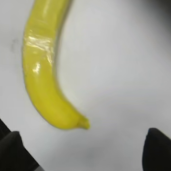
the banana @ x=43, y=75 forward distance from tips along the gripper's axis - 6 inches
